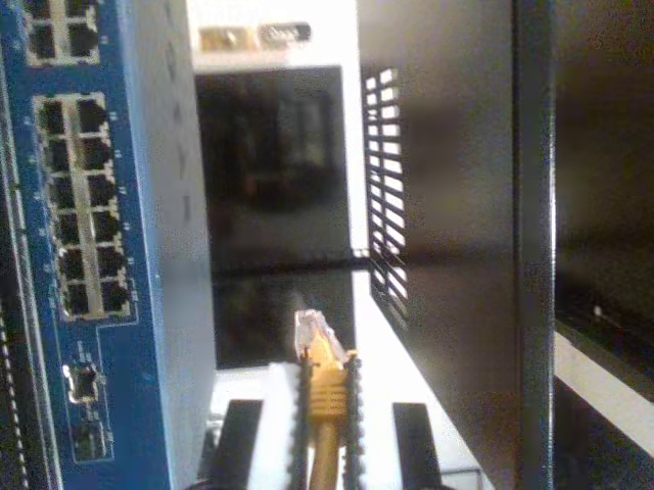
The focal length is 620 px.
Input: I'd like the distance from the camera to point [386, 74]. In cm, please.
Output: 51.9
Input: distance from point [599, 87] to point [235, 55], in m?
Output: 0.520
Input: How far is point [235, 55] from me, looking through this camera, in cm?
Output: 91.8
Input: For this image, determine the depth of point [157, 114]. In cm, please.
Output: 28.9
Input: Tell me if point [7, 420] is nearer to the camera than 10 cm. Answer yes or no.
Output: no
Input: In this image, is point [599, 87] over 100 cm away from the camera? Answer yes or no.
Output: no
